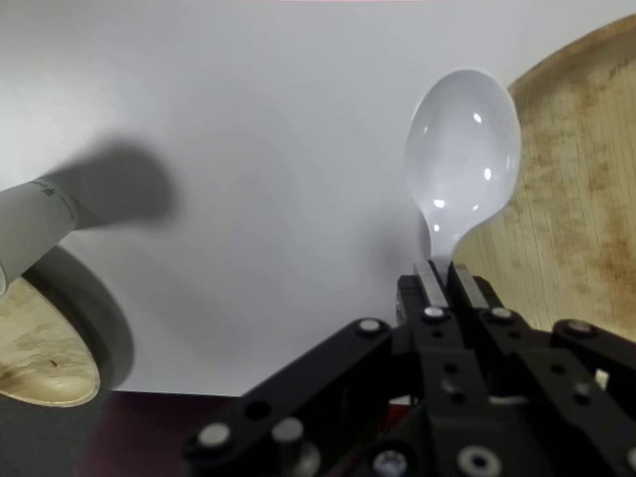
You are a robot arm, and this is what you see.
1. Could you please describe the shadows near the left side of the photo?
Dark and soft-edged
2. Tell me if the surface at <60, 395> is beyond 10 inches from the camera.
Yep.
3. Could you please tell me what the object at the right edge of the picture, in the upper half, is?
It is a round, light-brown wooden-looking plate or board, only partly in view.
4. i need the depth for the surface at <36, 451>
99.5 inches.
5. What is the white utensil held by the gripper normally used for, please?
Scooping, stirring or eating food
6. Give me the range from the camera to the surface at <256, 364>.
18.4 inches.
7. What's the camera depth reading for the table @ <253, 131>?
13.1 inches.
